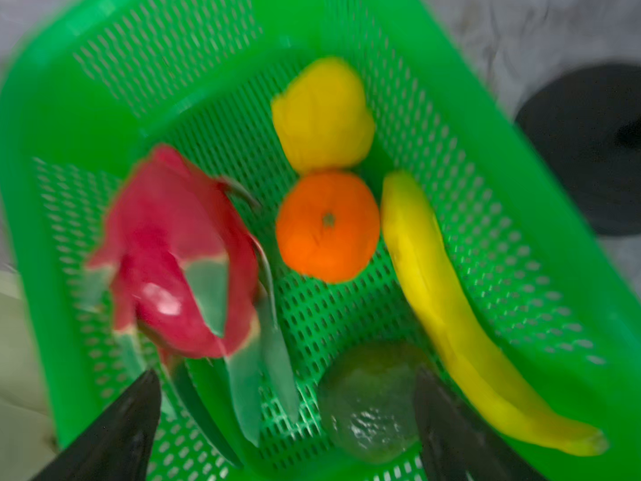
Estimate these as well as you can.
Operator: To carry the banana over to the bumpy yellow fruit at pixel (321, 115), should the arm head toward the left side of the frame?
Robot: yes
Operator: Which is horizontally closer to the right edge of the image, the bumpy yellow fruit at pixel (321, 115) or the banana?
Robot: the banana
